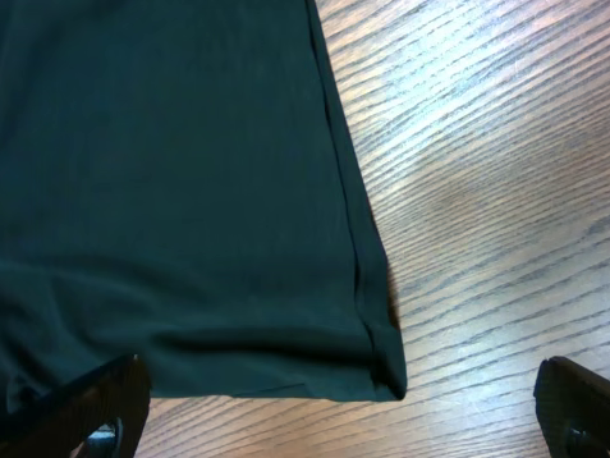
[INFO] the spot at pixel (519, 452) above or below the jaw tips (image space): below
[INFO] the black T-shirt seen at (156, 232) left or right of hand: left
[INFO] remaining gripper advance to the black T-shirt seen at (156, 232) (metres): 0.20
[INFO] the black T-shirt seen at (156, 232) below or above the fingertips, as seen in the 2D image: above
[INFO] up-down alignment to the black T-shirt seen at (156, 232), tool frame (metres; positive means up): -0.06
